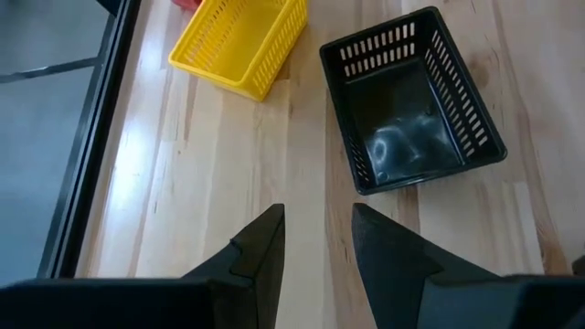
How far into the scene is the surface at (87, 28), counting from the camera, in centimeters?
About 217.6 centimeters

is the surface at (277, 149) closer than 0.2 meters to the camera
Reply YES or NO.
NO

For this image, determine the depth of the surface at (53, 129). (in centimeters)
About 192.9 centimeters

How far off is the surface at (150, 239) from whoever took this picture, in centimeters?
About 35.5 centimeters

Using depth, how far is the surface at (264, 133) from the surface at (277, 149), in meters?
About 0.027 meters

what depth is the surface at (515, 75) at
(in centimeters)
About 28.3 centimeters

